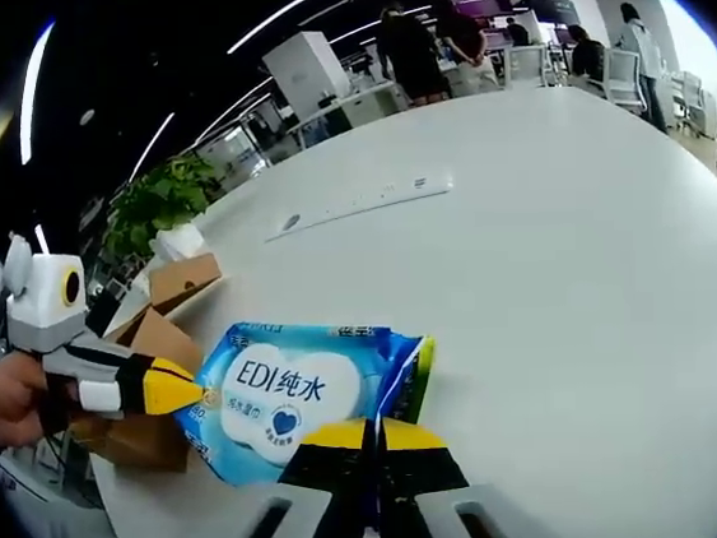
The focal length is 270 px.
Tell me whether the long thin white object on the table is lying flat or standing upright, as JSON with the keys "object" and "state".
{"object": "long thin white object", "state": "lying flat"}
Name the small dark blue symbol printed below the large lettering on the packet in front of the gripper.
A heart
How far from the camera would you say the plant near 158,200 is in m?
0.520 m, roughly.
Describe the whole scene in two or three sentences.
A white table in an office holds a soft packet of wipes, a long thin white object and some brown cardboard boxes, with a leafy green plant beyond them. Yellow-tipped gripper jaws reach in from the bottom, and a hand holds another yellow-tipped gripper at the left. Several people stand or sit among desks and chairs in the background.
